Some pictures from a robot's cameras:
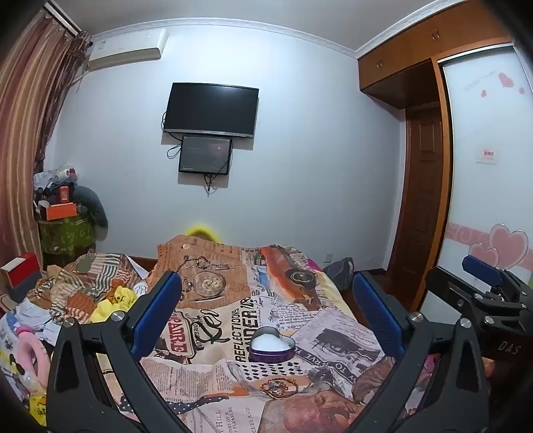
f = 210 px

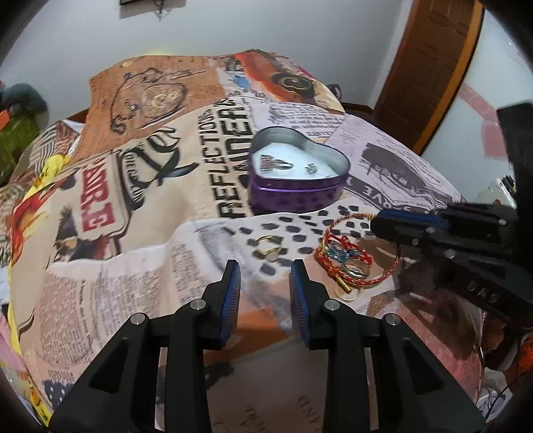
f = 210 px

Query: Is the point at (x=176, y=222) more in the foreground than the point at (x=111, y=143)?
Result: yep
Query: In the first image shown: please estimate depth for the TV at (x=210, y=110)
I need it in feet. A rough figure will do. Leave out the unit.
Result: 5
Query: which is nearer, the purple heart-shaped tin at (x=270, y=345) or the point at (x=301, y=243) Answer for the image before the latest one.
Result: purple heart-shaped tin at (x=270, y=345)
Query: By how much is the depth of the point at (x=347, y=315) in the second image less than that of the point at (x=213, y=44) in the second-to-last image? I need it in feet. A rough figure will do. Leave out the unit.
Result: 4
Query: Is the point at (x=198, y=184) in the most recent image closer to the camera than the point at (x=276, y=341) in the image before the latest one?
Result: yep
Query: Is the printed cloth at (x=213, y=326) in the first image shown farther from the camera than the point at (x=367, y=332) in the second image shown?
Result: yep
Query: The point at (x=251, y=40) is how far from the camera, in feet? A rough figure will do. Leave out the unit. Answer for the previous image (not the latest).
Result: 5
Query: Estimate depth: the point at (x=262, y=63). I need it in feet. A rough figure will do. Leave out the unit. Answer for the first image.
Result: 5
